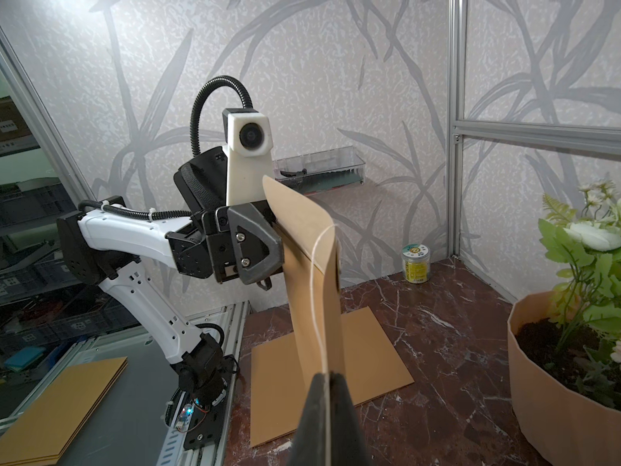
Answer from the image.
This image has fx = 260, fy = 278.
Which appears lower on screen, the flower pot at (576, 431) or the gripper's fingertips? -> the flower pot at (576, 431)
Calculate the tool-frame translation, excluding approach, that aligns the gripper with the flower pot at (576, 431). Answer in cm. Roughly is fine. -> right 31, down 26
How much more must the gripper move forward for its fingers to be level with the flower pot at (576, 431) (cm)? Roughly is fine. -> 13
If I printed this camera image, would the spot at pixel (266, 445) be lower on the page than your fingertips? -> yes
